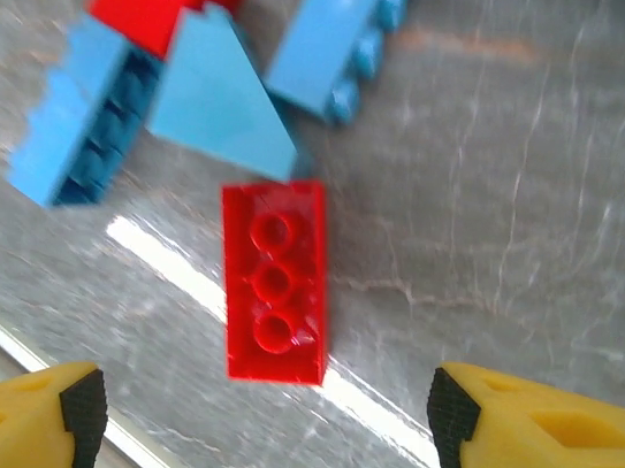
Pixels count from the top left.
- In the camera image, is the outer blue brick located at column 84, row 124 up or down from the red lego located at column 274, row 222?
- up
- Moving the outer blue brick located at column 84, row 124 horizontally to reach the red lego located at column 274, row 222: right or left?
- right
